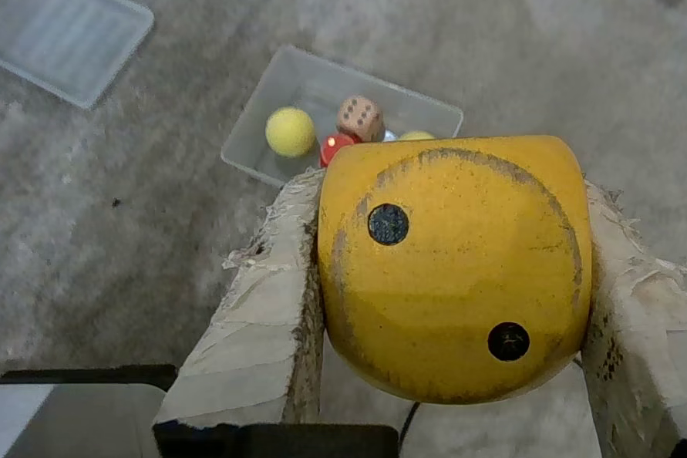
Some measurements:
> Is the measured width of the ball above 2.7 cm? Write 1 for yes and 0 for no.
1
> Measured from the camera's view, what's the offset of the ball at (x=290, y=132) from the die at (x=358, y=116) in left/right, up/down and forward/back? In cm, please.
left 8.8 cm, then down 2.1 cm, then back 0.7 cm
